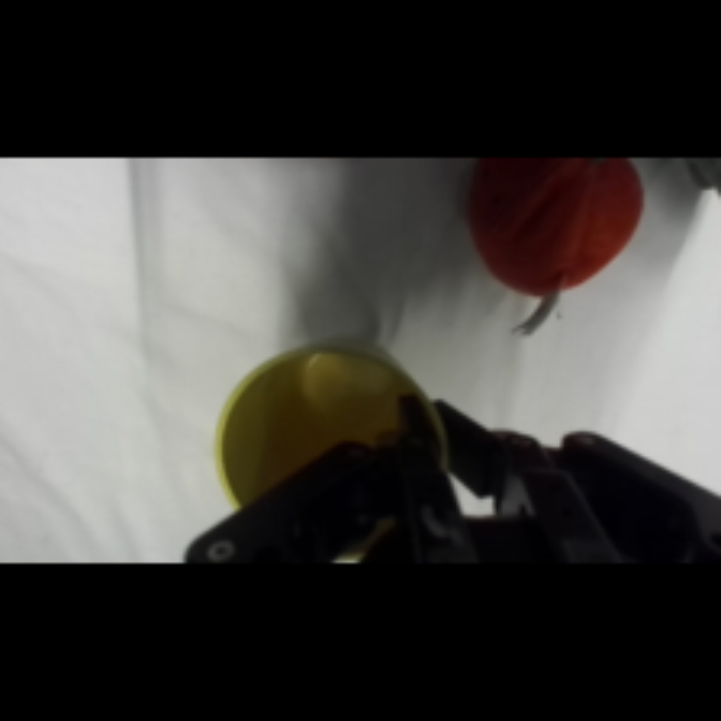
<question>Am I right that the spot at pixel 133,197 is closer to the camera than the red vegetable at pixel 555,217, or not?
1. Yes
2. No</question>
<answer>2. No</answer>
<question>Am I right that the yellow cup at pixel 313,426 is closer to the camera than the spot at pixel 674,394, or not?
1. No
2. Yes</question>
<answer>2. Yes</answer>
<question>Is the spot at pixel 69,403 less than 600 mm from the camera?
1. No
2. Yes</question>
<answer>2. Yes</answer>
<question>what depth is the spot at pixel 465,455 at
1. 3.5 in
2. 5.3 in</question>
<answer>2. 5.3 in</answer>
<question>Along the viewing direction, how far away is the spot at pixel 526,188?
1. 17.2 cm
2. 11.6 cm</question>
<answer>1. 17.2 cm</answer>
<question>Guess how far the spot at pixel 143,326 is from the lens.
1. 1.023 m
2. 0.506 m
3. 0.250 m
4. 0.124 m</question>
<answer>3. 0.250 m</answer>
